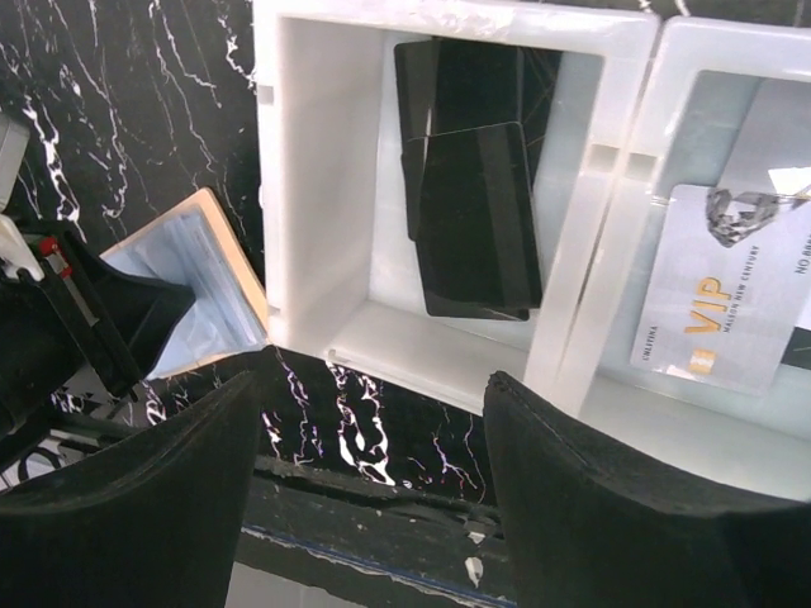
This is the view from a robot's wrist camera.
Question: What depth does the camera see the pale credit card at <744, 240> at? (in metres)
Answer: 0.205m

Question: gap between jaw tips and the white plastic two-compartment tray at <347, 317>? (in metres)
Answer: 0.139m

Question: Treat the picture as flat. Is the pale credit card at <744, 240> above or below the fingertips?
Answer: above

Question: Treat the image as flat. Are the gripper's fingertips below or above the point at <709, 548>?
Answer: above

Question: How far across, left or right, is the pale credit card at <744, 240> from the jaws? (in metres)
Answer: right by 0.141m

